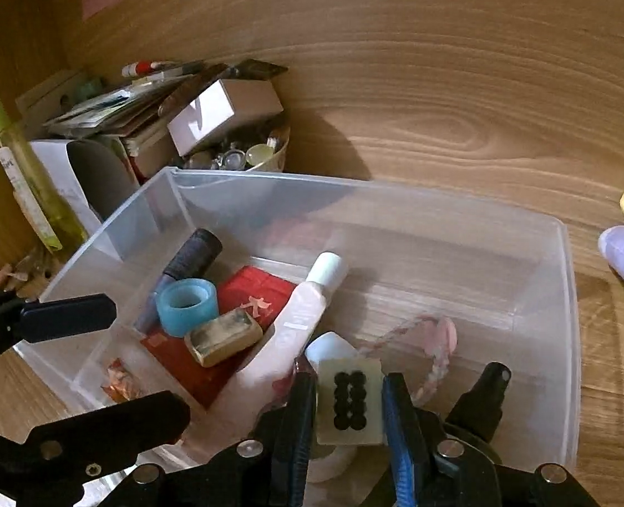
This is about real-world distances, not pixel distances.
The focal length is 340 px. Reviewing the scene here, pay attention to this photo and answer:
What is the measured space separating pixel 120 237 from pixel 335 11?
224mm

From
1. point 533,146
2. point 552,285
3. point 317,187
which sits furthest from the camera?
point 533,146

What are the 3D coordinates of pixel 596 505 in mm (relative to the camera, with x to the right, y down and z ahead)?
(61, 52, 39)

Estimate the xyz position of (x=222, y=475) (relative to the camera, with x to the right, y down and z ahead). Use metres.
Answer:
(-0.022, 0.049, 0.064)

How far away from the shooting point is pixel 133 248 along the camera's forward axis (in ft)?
0.707

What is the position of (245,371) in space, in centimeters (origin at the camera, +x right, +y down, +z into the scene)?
(-3.6, 6.2, 17.3)

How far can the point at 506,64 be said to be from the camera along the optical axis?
187mm

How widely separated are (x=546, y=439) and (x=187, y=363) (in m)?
0.173

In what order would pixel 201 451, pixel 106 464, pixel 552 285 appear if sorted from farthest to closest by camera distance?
1. pixel 201 451
2. pixel 552 285
3. pixel 106 464

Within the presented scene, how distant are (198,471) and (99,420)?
35 millimetres

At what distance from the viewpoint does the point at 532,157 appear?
8.72 inches

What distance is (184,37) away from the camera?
28.0cm

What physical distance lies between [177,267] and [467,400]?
0.636ft

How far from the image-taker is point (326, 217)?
0.650ft

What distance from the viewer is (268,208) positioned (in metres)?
0.213

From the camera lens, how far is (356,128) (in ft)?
0.924

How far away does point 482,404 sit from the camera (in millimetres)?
120

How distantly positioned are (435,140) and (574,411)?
0.231 metres

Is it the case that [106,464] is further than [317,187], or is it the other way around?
[317,187]

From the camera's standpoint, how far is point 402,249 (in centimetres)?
19.0

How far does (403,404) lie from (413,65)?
23.4 cm

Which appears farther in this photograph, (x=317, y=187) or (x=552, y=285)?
(x=317, y=187)

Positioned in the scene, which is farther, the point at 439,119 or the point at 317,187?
the point at 439,119
